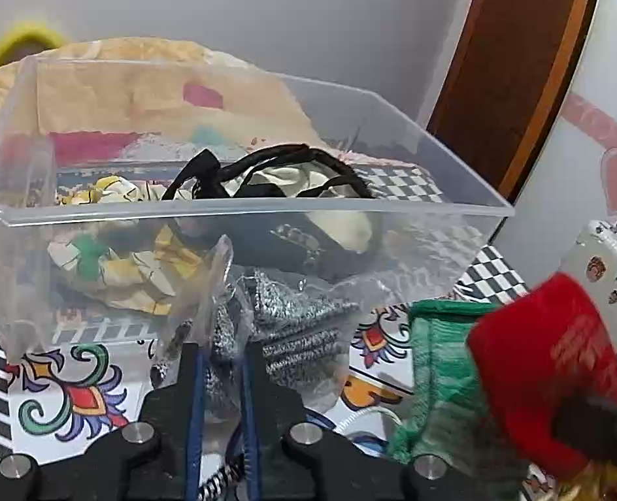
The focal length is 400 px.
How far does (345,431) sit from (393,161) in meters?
0.20

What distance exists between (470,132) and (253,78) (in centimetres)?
214.2

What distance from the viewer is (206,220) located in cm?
12.0

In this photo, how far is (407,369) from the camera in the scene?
7.71 inches

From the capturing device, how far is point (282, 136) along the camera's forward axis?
29.7 centimetres

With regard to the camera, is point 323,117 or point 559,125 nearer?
point 323,117

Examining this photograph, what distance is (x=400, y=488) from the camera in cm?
6.8

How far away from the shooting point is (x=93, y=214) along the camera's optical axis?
10.0 cm

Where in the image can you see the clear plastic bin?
[14,238]

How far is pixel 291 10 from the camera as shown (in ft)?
5.03

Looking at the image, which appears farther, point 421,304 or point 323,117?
point 323,117

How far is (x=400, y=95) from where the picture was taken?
220.8cm

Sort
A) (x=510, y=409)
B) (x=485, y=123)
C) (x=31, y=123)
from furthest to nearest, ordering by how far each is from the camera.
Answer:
(x=485, y=123)
(x=31, y=123)
(x=510, y=409)

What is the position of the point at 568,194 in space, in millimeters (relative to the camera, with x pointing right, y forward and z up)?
(897, 1149, 184)

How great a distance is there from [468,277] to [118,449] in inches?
10.82

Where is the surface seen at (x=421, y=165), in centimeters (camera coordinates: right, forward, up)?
(8.1, 27.2, 5.9)

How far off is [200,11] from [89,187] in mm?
1467

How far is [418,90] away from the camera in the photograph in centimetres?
225.5
